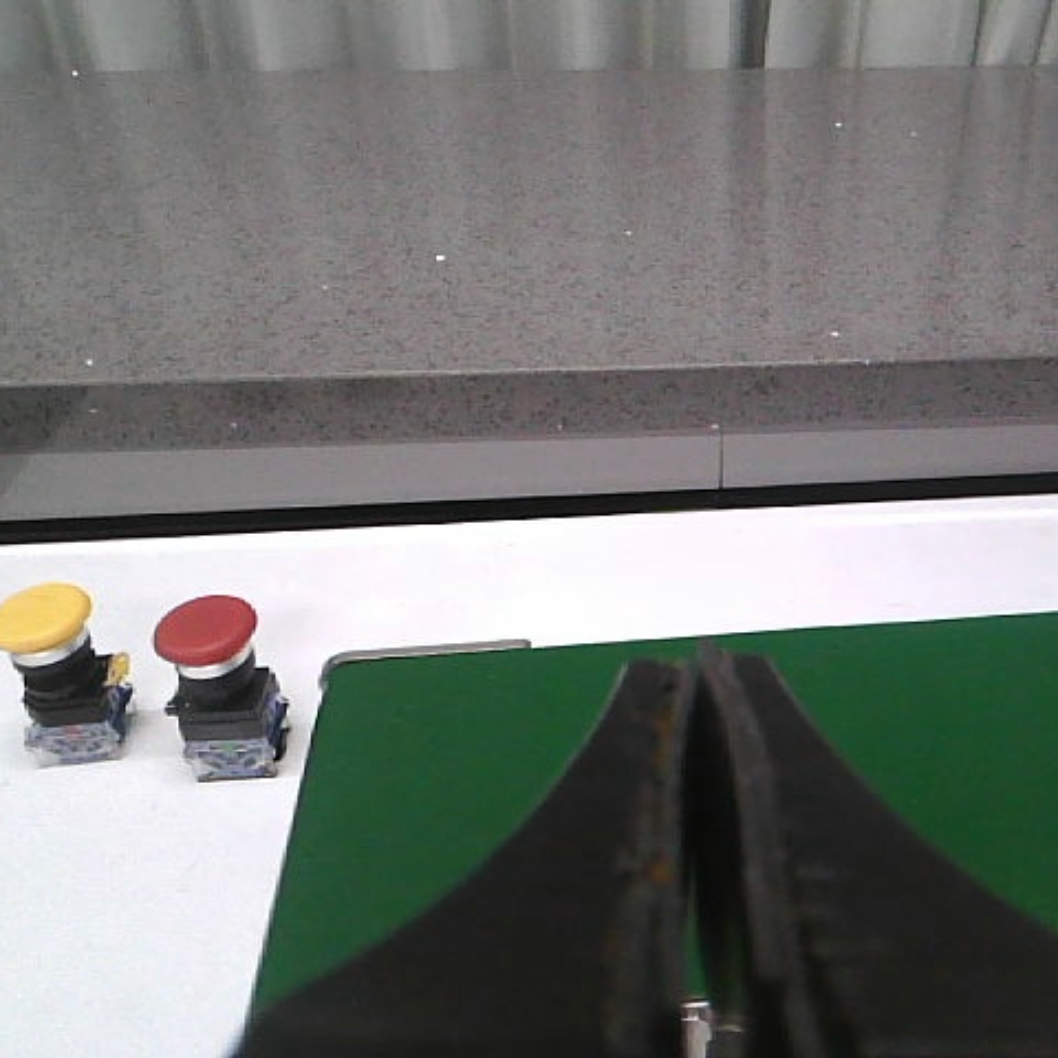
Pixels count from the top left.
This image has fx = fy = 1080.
would the red button seen at (206, 629) be more than 2 cm across
(Y/N) -> Y.
Report the depth value at the round yellow plastic push button seen at (42, 616). Use centimetres. -> 43.5 cm.
